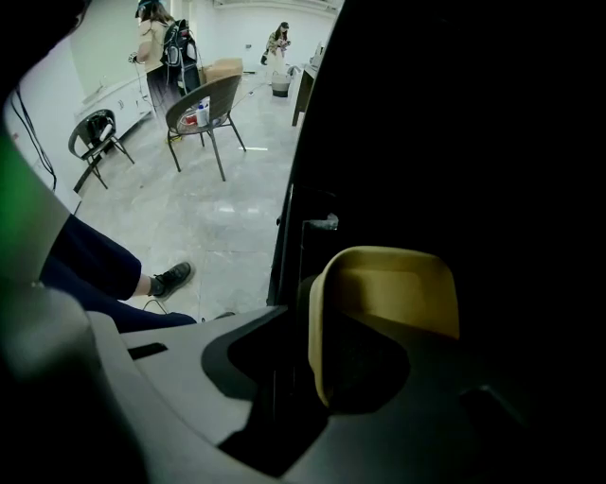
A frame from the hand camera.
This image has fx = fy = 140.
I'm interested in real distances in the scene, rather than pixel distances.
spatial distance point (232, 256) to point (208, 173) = 28 inches
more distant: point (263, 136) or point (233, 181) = point (263, 136)
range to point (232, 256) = 29 inches
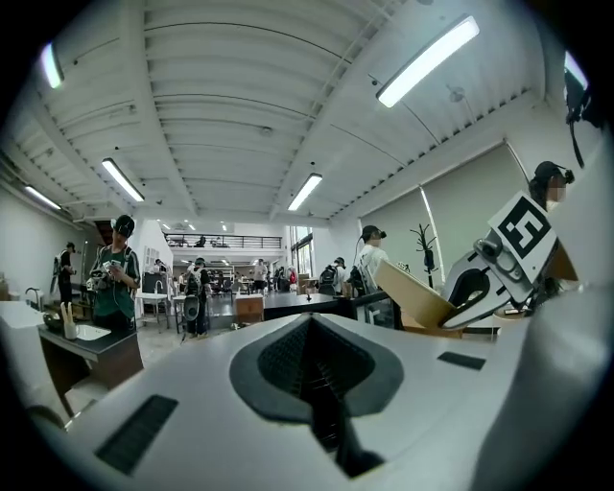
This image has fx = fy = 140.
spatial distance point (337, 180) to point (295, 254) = 107 inches
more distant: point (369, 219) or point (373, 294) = point (369, 219)
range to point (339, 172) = 90 inches
